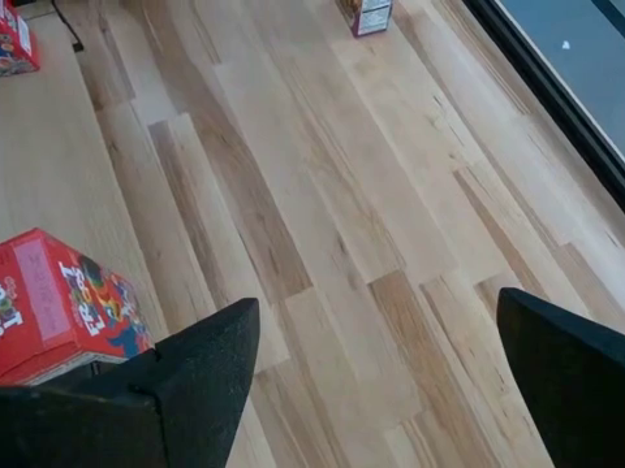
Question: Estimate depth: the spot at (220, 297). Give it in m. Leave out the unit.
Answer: 0.389

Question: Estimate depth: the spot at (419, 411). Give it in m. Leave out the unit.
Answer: 0.350

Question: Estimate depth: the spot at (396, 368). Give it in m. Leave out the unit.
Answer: 0.363

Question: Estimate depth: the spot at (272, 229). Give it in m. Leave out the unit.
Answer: 0.412

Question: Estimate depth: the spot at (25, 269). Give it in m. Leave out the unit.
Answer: 0.224

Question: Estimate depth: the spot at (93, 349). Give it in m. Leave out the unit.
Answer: 0.224

